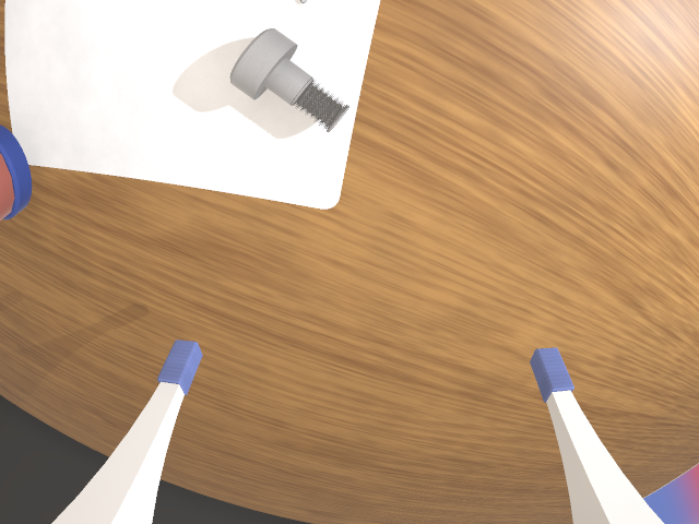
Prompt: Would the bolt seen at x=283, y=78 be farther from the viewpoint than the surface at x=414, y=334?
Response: No

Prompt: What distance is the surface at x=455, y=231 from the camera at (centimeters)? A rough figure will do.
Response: It's roughly 25 cm from the lens.

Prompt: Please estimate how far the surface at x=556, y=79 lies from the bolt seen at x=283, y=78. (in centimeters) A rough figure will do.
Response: Around 16 cm, point to point.

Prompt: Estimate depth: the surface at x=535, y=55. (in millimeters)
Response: About 180 mm from the camera.

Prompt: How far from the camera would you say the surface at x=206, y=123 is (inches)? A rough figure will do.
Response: I'd say 9 in.

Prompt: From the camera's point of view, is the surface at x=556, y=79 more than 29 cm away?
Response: No

